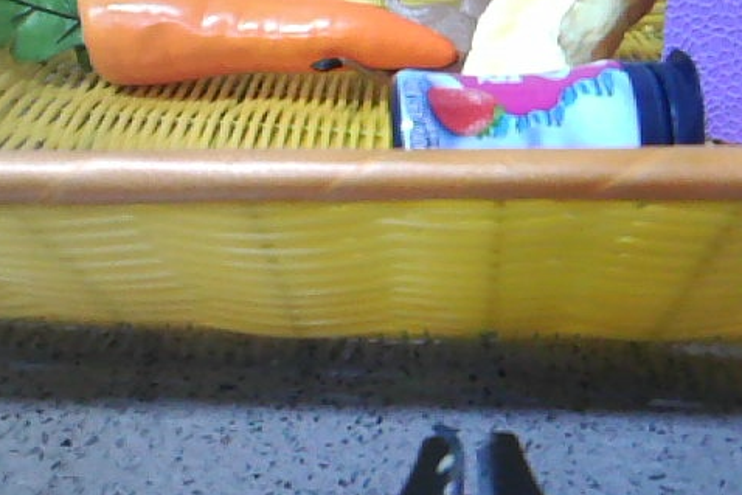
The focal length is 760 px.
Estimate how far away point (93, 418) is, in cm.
17.6
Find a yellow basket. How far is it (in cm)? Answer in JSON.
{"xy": [182, 204], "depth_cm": 12.6}
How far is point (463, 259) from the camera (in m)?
0.142
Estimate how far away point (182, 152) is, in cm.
12.6
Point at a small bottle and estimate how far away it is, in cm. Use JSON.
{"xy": [606, 103], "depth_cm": 19.2}
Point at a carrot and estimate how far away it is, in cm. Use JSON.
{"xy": [154, 27], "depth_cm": 27.9}
